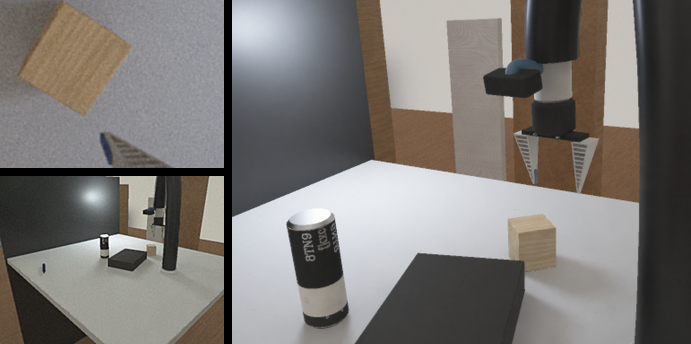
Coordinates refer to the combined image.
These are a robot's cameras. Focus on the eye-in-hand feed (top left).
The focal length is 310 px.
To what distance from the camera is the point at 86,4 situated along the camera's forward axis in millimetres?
240

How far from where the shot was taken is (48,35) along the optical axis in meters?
0.182

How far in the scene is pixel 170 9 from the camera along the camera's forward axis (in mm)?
253

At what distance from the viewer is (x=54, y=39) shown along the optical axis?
0.184 meters

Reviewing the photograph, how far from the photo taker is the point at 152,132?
282 millimetres

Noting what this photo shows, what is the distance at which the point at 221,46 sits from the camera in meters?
0.269

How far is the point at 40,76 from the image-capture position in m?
0.189

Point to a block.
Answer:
[73,58]

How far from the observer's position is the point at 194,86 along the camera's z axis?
0.904 ft
